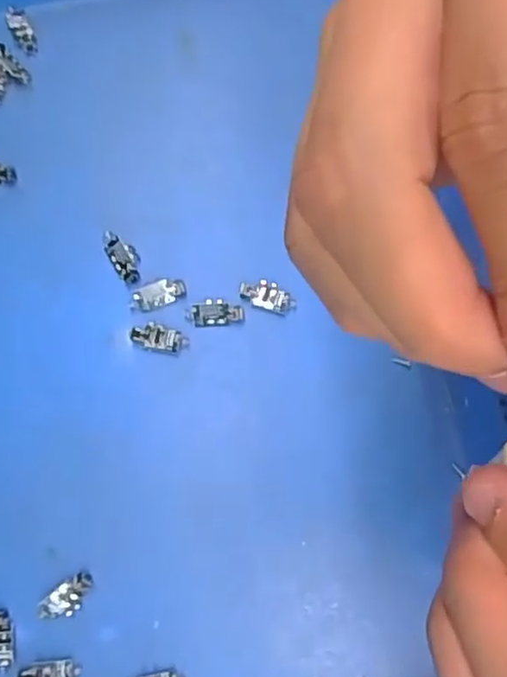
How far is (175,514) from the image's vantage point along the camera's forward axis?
30.8cm

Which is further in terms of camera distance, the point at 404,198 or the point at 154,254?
the point at 154,254

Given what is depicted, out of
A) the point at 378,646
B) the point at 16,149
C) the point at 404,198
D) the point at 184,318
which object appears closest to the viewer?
the point at 404,198

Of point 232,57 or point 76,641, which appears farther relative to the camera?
point 232,57

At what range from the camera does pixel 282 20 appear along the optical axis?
381 millimetres

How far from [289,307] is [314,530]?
4.22 inches

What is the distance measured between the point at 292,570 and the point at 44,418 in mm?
135

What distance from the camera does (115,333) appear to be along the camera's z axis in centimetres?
32.9

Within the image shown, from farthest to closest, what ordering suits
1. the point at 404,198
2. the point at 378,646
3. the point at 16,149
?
1. the point at 16,149
2. the point at 378,646
3. the point at 404,198

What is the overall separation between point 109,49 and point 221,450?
0.224 meters

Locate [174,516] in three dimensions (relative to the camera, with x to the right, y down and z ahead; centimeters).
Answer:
(-3.5, 8.3, 30.8)

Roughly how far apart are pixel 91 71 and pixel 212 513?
0.239m

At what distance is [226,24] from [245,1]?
0.057ft

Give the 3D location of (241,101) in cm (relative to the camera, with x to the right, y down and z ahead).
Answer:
(-0.4, -12.3, 36.9)

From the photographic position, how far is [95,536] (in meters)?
0.307

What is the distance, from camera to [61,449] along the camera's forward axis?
31.7 centimetres

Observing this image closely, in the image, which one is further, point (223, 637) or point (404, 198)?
point (223, 637)

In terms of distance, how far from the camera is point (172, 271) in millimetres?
333

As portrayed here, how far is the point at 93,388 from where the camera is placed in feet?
1.062

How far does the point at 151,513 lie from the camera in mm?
309

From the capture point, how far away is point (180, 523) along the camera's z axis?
12.07 inches

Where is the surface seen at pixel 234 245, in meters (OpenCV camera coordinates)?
(-0.008, -0.045, 0.338)

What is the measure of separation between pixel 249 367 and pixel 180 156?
0.117 metres
